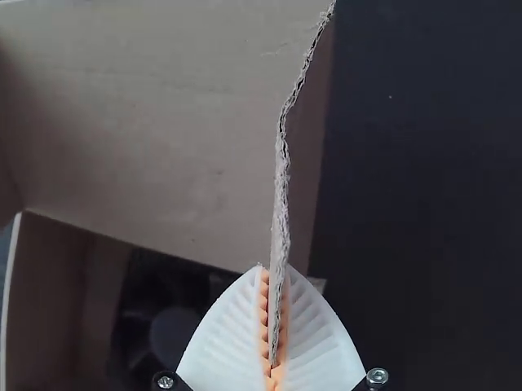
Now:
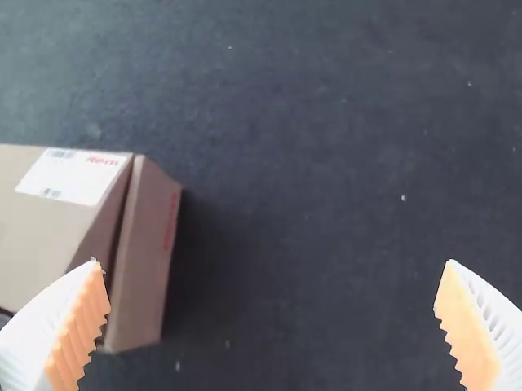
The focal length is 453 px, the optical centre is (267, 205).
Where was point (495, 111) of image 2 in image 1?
out of view
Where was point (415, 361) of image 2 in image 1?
out of view
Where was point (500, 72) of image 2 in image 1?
out of view
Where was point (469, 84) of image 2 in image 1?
out of view
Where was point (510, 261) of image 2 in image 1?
out of view
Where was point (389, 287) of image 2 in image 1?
out of view
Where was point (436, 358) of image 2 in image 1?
out of view
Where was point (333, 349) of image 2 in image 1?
out of view
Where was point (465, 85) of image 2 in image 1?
out of view
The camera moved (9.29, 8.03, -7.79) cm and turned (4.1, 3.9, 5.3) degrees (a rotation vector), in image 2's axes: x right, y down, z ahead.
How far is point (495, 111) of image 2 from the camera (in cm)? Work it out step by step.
Match in image 1: out of view, so can't triangulate
Depth by eye ~ 34.1 cm
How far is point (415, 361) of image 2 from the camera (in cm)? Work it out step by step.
Match in image 1: out of view, so can't triangulate
Depth by eye ~ 30.6 cm
